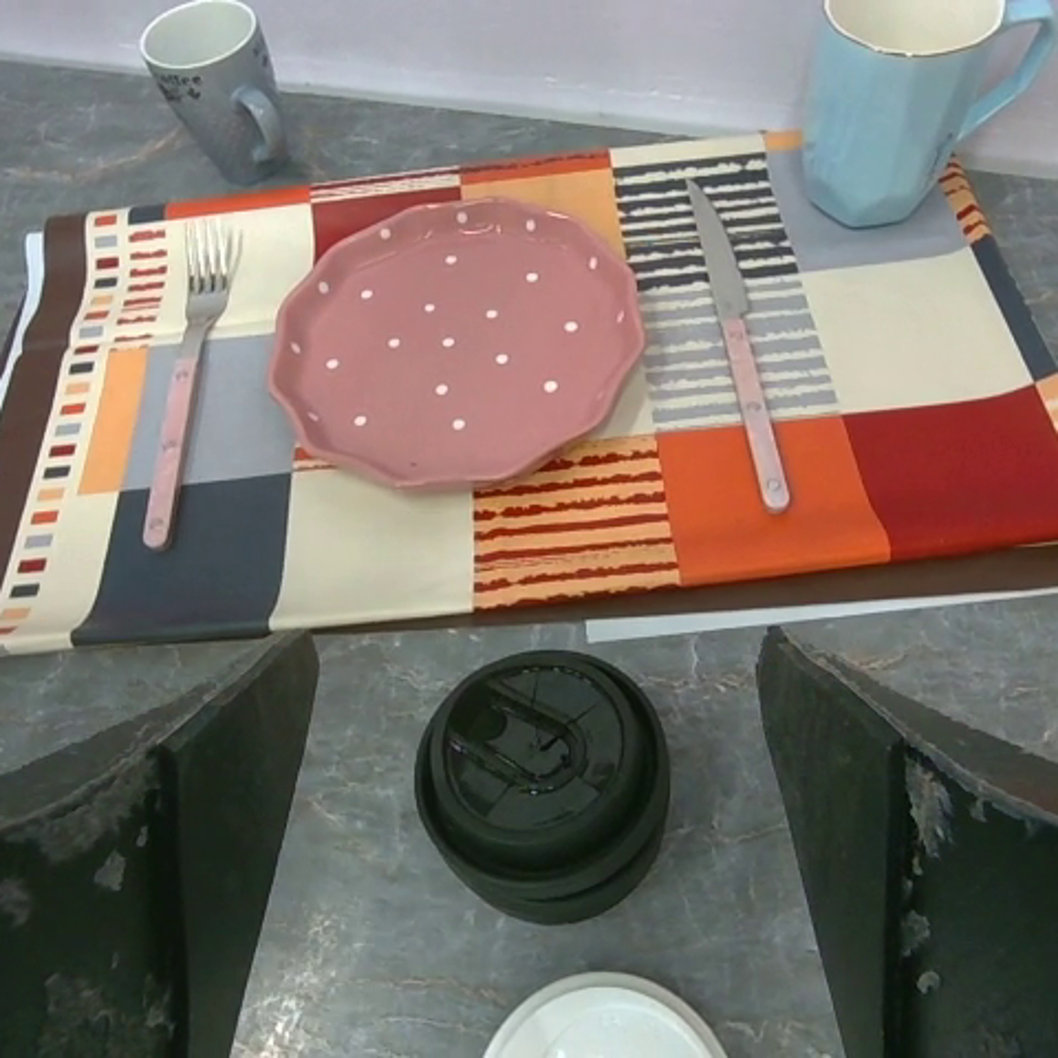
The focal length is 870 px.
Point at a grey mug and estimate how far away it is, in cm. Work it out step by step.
Location: (221, 84)
Edges: (177, 114), (272, 67)
Size in the image = sqrt((272 - 177)^2 + (114 - 67)^2) = 106 px
Real size: about 6.3 cm
Depth = focal length * real size / size in the image = 870 * 6.3 / 106 = 51.7 cm
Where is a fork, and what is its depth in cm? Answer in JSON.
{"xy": [177, 408], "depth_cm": 45.5}
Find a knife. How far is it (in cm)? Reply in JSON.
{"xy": [739, 364], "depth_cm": 43.8}
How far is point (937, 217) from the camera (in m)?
0.476
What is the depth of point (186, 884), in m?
0.096
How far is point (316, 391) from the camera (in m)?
0.452
